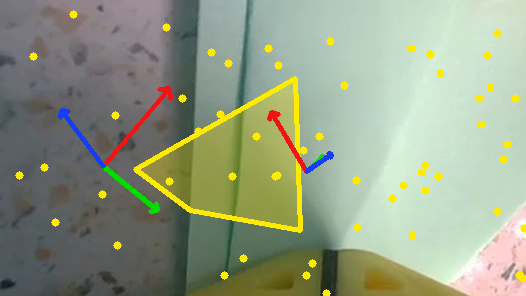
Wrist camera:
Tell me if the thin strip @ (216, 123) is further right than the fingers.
No.

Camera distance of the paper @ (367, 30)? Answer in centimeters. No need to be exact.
9 cm.

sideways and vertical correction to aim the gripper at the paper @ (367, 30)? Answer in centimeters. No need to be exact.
Right by 1 cm / up by 4 cm.

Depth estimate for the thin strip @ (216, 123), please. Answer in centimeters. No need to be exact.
8 cm.

